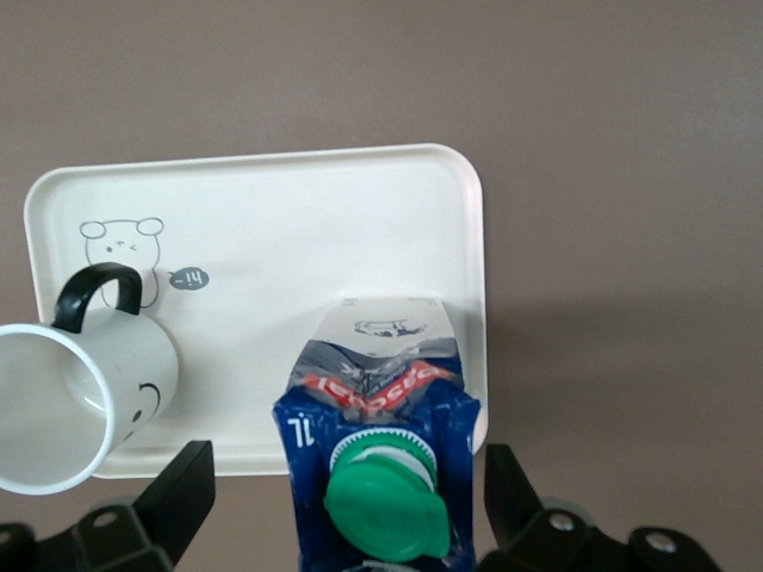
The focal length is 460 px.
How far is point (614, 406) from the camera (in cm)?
32.1
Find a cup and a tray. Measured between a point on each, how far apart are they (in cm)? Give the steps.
Cup: pixel (80, 387), depth ≈ 30.3 cm
Tray: pixel (244, 244), depth ≈ 31.5 cm
Gap across the image ≈ 14.3 cm
Depth gap = 31.5 − 30.3 = 1.2 cm
Total distance = √(gap across the image² + depth gap²) = √(14.3² + 1.2²) = 14.4 cm
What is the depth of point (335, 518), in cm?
12.3
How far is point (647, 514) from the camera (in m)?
0.329
